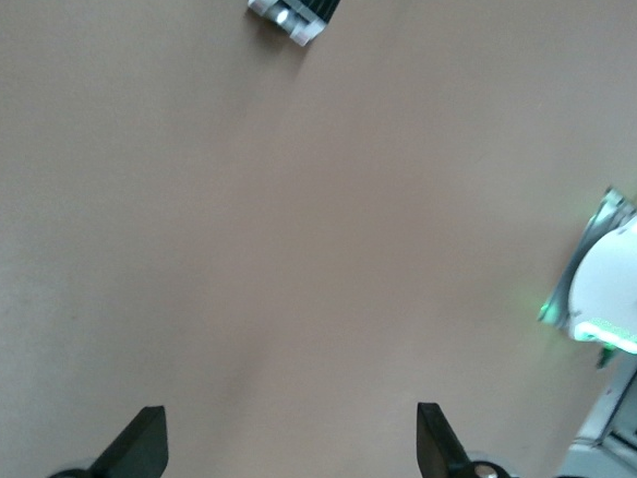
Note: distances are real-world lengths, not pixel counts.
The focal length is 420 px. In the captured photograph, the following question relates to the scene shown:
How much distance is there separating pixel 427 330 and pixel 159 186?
31.9 centimetres

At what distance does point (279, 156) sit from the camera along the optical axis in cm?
34.7

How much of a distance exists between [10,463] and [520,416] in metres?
0.61

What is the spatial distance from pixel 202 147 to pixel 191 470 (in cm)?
29.8

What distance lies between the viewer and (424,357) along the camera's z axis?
18.96 inches

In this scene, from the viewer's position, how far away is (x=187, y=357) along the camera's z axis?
35.9cm

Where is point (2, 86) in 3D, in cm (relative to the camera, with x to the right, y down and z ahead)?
(-19.4, -9.3, 26.1)

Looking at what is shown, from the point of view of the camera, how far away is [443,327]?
0.48 metres

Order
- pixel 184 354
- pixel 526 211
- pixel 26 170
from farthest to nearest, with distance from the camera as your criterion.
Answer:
pixel 526 211
pixel 184 354
pixel 26 170

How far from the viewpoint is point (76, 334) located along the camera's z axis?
1.039 feet

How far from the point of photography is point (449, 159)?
42.1 cm

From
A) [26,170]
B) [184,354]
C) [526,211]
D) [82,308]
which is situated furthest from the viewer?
[526,211]

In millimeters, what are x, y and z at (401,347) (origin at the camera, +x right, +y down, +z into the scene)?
(92, 120, 462)

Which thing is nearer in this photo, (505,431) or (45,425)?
(45,425)

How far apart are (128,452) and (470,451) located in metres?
0.57

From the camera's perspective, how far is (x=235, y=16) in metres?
0.30

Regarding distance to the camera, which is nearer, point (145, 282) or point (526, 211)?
point (145, 282)

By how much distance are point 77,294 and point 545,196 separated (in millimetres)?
490

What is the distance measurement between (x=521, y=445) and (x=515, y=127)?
478mm

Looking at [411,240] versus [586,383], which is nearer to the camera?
[411,240]

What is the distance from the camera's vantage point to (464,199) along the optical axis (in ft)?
1.45

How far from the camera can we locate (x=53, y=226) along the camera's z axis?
11.49 inches

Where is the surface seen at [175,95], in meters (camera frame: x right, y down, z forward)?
(-0.102, -0.102, 0.302)
